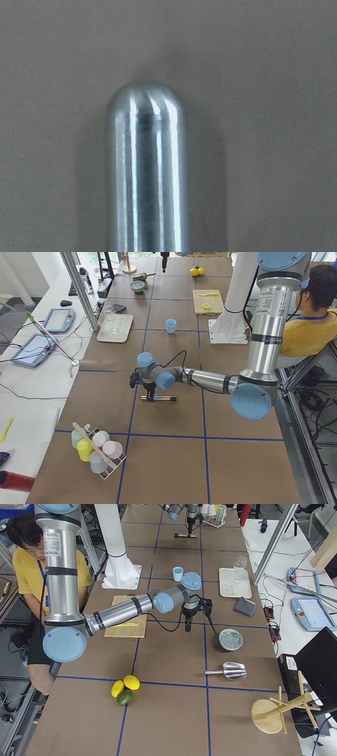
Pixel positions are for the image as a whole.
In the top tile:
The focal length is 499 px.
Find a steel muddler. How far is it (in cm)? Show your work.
Position in the image: (150, 200)
Edge pixels: (111, 196), (186, 194)
Apparent size = sqrt((186 - 111)^2 + (196 - 194)^2) = 75 px
Real size: about 2.4 cm
Distance from the camera = focal length * real size / apparent size = 499 * 2.4 / 75 = 16.0 cm
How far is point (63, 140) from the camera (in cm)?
16.6
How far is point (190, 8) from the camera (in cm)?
16.1
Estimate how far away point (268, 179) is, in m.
0.161
